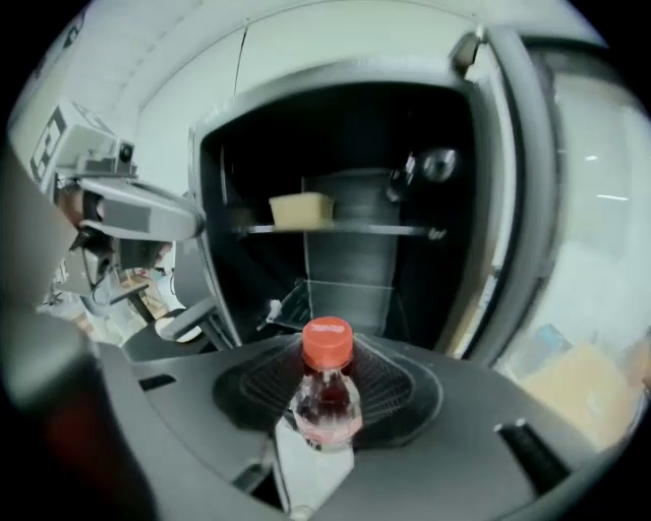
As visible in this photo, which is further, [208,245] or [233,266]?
[233,266]

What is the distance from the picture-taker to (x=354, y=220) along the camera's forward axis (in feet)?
1.509

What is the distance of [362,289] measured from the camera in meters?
0.516

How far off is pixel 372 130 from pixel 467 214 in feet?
0.716

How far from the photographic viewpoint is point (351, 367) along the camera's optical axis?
0.091 meters

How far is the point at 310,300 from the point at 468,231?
0.520 m

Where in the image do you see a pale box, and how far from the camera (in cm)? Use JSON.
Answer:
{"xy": [300, 209], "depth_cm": 27.9}

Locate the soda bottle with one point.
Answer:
[326,400]

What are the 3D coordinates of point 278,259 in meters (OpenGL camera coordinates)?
(-0.132, 0.004, -0.402)

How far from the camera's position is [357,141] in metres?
0.264

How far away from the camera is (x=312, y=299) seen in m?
0.564

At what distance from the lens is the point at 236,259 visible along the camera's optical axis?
27.0 centimetres

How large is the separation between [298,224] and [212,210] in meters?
0.156

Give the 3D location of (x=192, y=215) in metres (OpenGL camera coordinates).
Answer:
(-0.100, 0.034, -0.090)

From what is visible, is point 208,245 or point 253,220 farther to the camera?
point 253,220

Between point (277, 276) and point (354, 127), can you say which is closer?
point (354, 127)

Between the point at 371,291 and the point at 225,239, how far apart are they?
447mm

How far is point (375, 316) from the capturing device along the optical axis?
0.516 metres

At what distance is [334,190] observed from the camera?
45.3cm
